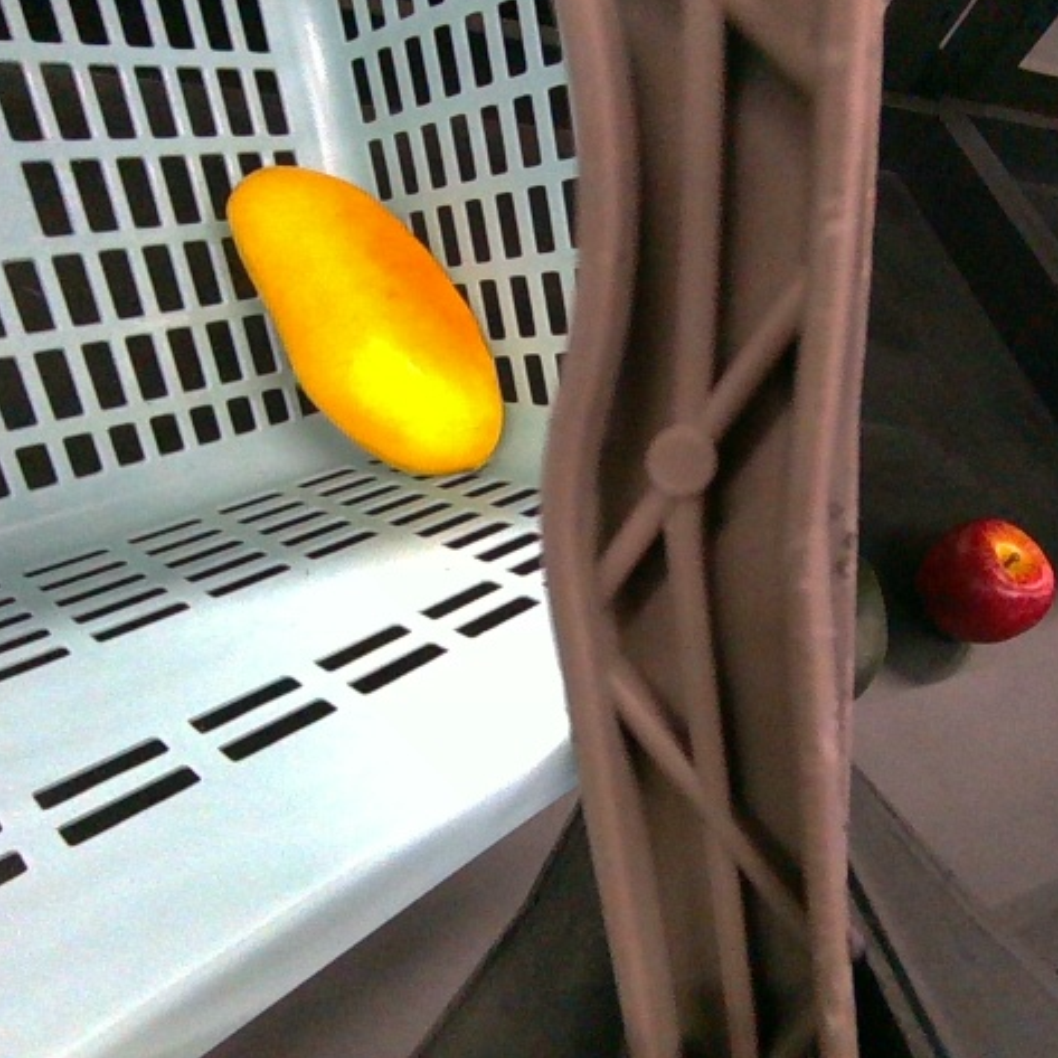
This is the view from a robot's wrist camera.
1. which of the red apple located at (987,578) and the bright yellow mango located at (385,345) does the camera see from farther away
The red apple
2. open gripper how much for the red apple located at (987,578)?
About 8.1 cm
